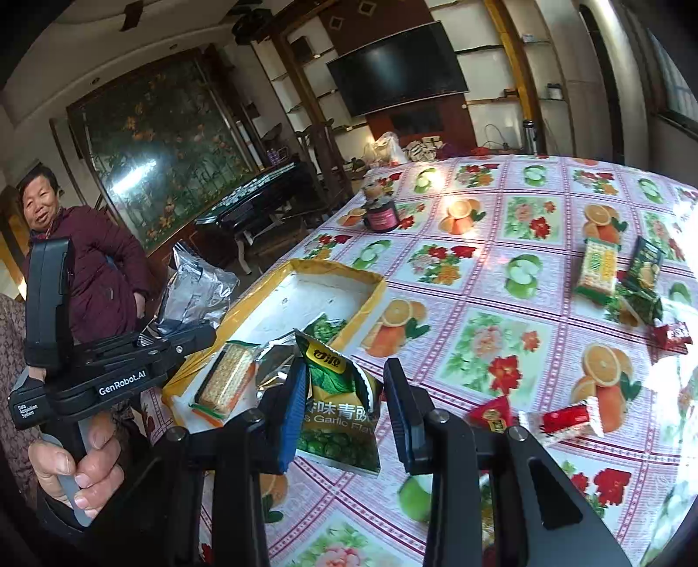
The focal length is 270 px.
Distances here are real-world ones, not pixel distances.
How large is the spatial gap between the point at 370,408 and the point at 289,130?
11.506ft

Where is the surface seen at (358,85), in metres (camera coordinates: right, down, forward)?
(0.121, -1.982, 1.979)

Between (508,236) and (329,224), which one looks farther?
(329,224)

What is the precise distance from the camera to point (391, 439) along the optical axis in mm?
203

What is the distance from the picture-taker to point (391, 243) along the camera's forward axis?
1.458 ft

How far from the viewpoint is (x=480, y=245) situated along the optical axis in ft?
1.151

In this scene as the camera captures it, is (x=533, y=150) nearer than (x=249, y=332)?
No

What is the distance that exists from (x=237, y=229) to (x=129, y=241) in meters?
0.960

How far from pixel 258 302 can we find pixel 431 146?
233.6cm

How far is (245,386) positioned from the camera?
30.4 centimetres

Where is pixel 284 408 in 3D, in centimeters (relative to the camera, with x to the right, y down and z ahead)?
(-1.9, 3.6, 7.8)

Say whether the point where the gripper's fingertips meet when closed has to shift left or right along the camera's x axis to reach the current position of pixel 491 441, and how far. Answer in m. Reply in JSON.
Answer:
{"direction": "right", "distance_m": 0.042}

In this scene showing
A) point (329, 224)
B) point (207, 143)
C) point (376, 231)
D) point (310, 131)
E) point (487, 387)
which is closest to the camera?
point (487, 387)

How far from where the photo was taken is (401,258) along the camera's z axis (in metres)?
0.399

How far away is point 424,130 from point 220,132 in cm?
235.6

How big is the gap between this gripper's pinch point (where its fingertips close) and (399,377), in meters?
0.037

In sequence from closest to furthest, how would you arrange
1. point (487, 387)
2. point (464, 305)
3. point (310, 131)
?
1. point (487, 387)
2. point (464, 305)
3. point (310, 131)

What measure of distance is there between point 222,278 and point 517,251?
1.156 ft

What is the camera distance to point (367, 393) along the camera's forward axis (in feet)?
0.353

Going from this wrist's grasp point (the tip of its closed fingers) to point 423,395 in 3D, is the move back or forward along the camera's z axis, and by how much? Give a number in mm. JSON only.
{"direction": "back", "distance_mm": 44}

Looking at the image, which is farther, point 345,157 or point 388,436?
point 345,157

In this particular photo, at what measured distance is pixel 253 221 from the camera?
5.578ft

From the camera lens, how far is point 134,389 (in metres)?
0.111

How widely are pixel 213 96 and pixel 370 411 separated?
12.396 ft

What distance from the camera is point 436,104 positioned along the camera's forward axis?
181.9cm

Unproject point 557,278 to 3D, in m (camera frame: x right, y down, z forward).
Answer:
(0.252, -0.020, 0.246)

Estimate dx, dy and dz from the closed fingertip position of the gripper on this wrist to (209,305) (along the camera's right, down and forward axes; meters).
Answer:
(-0.105, -0.028, 0.058)
